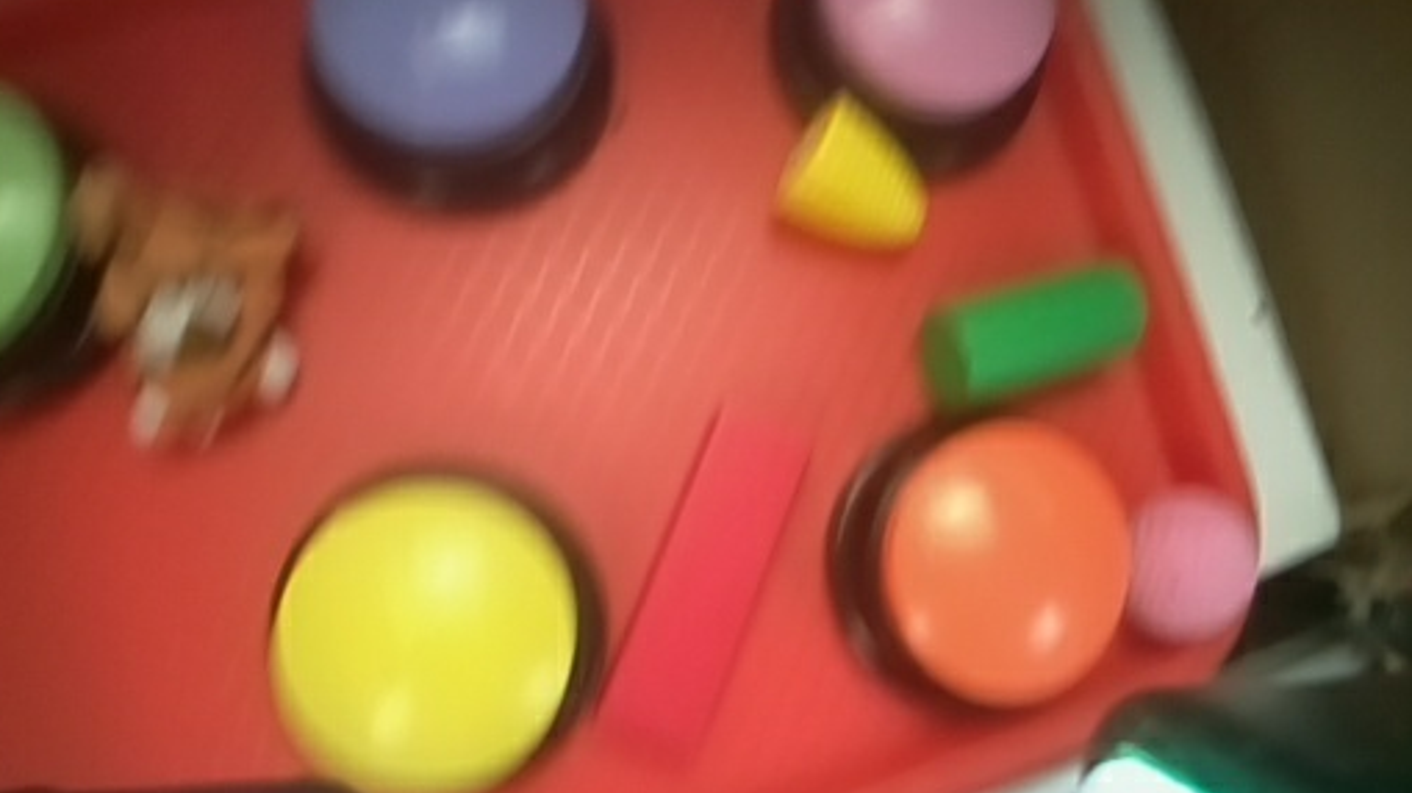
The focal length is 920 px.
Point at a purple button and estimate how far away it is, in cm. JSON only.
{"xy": [448, 6], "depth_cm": 22.7}
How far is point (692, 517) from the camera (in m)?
0.254
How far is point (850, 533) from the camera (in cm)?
25.9
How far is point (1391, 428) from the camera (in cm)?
29.5
